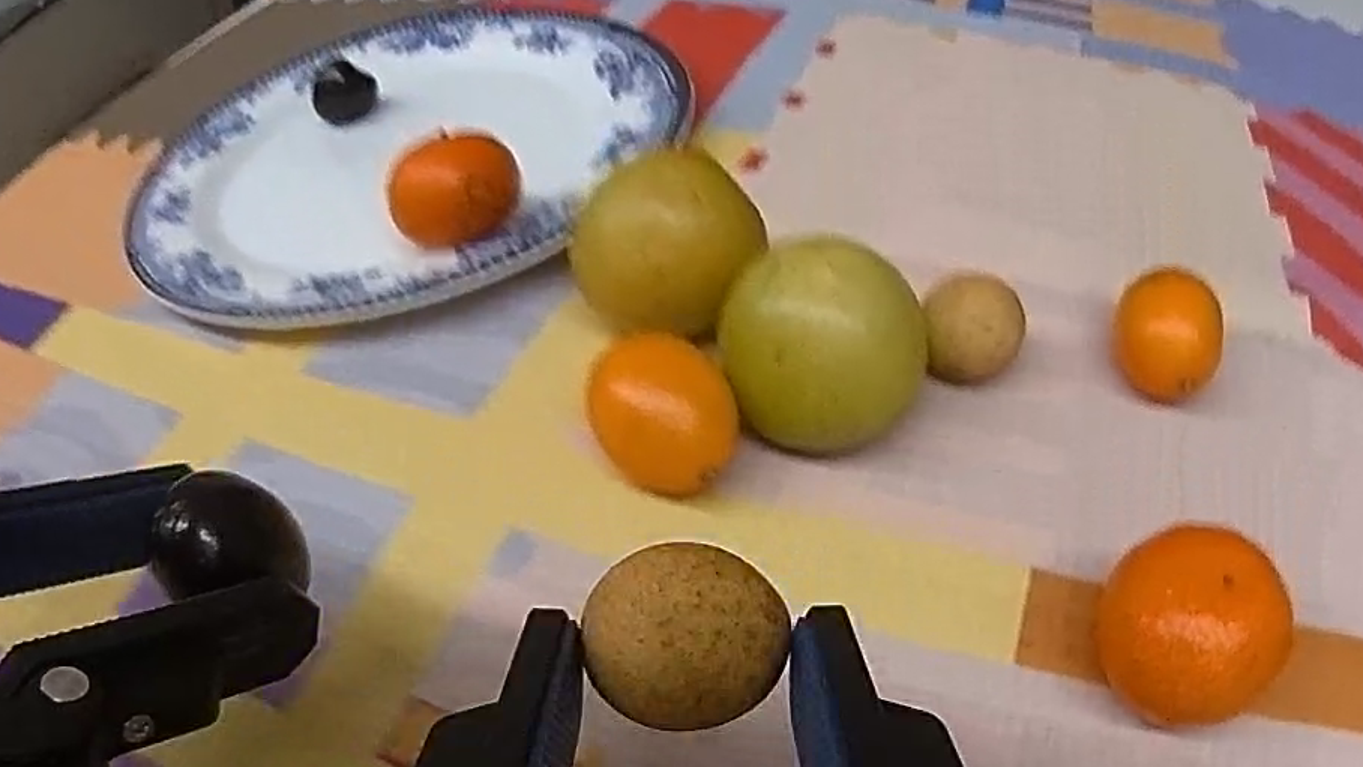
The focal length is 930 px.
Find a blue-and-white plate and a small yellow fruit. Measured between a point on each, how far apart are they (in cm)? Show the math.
Blue-and-white plate: at (258, 224), depth ≈ 30.7 cm
Small yellow fruit: at (974, 311), depth ≈ 21.7 cm
Offset across the image ≈ 22.8 cm
Depth offset = 30.7 - 21.7 = 9.0 cm
Straight-line distance = sqrt(offset across the image^2 + depth offset^2) = sqrt(22.8^2 + 9.0^2) = 24.5 cm
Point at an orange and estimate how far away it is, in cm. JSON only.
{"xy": [1192, 610], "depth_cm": 14.5}
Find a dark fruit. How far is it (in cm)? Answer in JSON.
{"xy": [224, 529], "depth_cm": 13.4}
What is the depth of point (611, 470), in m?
0.218
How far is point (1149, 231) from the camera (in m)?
0.273
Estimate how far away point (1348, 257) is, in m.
0.261
